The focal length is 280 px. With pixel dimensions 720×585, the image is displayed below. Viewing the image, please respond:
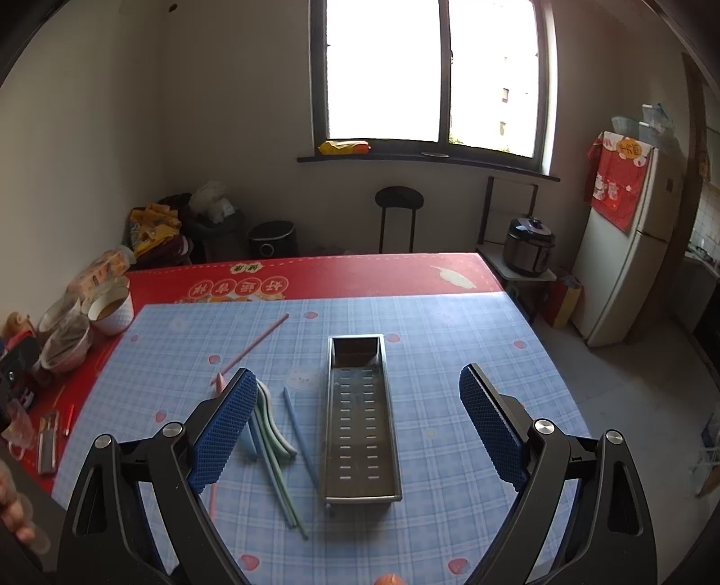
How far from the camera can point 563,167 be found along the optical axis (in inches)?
48.64

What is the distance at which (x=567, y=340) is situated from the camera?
4.686 ft

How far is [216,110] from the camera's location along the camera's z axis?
3.416ft

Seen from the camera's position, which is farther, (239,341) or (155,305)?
(155,305)

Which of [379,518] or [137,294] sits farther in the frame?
[137,294]

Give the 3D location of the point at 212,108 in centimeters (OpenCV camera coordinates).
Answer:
(-72.8, -96.9, 103.2)

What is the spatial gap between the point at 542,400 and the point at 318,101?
1522mm

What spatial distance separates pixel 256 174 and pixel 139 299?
0.905 meters

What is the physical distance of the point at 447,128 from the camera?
1285mm

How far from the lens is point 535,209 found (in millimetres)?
1416

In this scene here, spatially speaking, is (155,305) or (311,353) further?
(155,305)

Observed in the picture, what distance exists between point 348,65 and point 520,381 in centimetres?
155.5

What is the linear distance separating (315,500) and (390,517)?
0.323 ft

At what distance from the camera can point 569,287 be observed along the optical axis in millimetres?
1379

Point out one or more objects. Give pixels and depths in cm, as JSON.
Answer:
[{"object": "metal tray", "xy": [360, 423], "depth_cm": 38.2}]

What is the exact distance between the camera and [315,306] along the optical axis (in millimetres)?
612

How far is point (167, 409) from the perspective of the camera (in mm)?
380

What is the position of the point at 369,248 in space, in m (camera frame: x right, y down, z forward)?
(0.082, -0.282, 1.545)
